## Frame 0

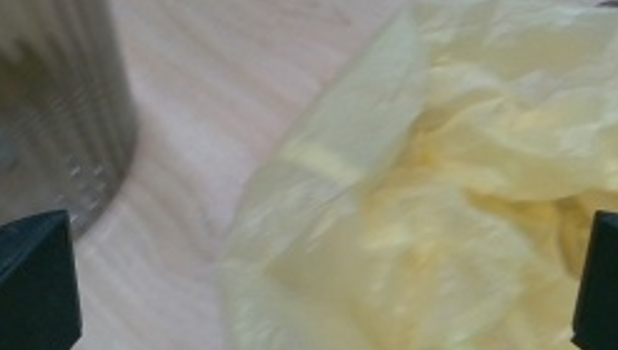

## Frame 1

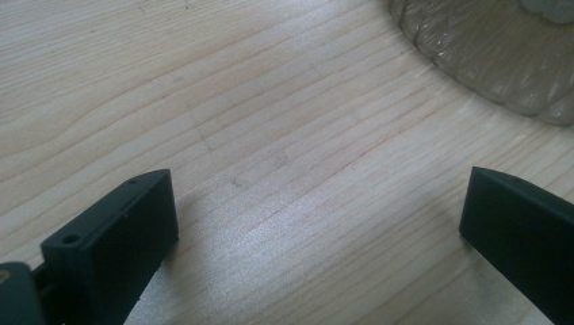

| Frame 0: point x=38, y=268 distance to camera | 0.073 metres |
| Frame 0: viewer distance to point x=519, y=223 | 0.236 metres |
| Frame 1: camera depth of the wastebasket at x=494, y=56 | 0.125 metres |
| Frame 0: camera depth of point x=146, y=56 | 0.322 metres |
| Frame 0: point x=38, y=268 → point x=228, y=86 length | 0.243 metres |
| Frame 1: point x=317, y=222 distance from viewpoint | 0.099 metres |
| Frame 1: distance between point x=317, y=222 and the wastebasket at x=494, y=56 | 0.106 metres |
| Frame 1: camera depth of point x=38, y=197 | 0.102 metres |
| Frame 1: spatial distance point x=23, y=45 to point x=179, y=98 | 0.080 metres |
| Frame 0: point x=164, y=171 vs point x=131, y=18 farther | point x=131, y=18 |
